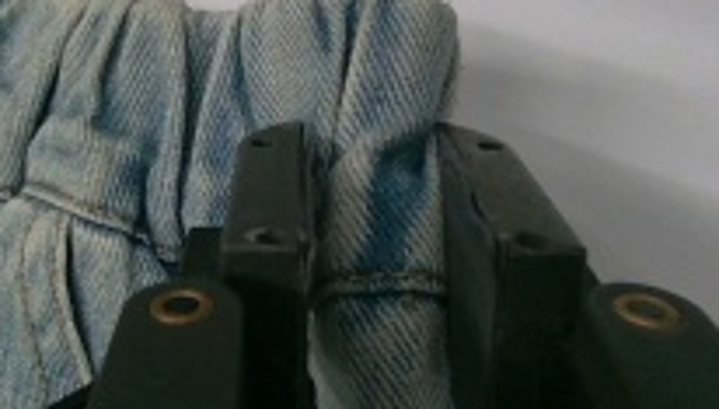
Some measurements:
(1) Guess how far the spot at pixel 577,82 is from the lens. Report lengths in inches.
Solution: Along the camera's viewing axis, the spot at pixel 577,82 is 5.8 in out.
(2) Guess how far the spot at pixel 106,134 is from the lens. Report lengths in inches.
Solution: Along the camera's viewing axis, the spot at pixel 106,134 is 5.6 in out.
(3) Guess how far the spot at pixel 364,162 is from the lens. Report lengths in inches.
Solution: Along the camera's viewing axis, the spot at pixel 364,162 is 3.9 in out.
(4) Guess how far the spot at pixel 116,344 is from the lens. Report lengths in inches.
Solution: Along the camera's viewing axis, the spot at pixel 116,344 is 2.6 in out.
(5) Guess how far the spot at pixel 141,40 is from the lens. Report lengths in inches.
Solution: Along the camera's viewing axis, the spot at pixel 141,40 is 5.9 in out.
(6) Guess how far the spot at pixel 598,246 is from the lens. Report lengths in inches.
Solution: Along the camera's viewing axis, the spot at pixel 598,246 is 5.4 in out.
